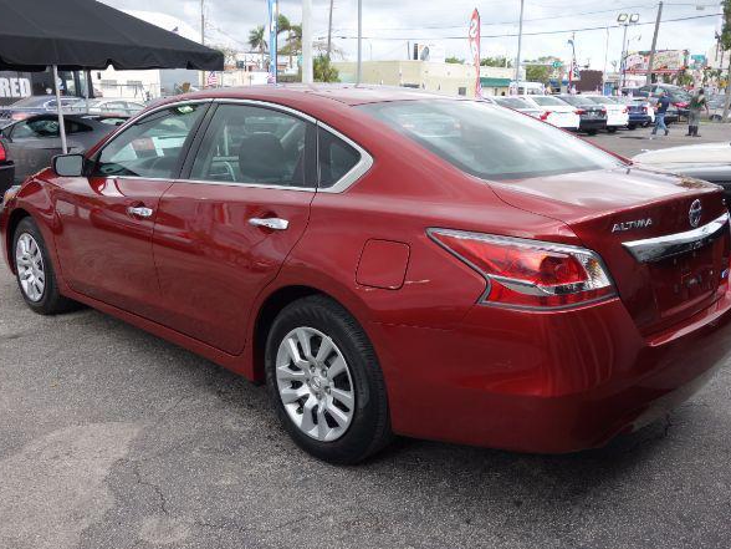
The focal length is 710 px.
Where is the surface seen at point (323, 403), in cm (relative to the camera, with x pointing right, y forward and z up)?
(-17, 299, -54)

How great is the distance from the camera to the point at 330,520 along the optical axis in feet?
8.73

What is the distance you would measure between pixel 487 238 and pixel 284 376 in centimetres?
119

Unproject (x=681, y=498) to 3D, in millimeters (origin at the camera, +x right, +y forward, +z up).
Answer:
(1227, 2785, -868)

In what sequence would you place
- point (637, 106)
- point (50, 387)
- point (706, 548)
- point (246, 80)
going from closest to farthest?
point (706, 548), point (50, 387), point (637, 106), point (246, 80)

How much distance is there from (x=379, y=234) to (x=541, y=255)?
2.03ft

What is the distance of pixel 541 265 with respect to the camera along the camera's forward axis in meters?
2.32

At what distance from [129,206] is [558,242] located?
2448 millimetres

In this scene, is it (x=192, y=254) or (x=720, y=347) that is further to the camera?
(x=192, y=254)

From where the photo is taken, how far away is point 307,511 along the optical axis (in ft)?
8.94

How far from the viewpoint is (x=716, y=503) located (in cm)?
275

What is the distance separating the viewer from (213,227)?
3320 millimetres

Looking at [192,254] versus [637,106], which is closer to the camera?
[192,254]

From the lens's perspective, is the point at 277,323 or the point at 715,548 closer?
the point at 715,548

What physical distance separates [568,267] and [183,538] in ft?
5.38

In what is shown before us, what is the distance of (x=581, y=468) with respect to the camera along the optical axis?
3.02 meters

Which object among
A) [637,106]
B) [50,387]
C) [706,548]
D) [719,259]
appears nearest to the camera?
[706,548]

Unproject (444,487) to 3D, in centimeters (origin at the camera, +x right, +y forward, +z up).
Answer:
(32, 289, -86)

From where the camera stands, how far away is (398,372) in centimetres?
262

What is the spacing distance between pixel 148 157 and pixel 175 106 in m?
0.33

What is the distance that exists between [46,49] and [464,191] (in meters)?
8.22

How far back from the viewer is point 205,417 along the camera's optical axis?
11.5 ft

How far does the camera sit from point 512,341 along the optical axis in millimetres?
2336
